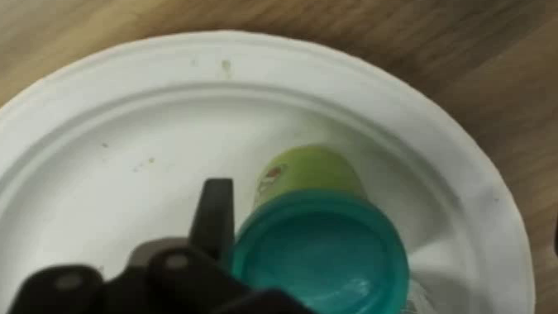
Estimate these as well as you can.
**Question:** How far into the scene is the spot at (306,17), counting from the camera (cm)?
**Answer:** 20cm

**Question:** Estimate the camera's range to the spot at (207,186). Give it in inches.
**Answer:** 6in

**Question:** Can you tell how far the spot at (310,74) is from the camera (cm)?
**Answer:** 18cm

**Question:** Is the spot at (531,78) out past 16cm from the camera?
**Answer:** yes

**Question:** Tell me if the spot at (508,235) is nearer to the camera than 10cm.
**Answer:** no

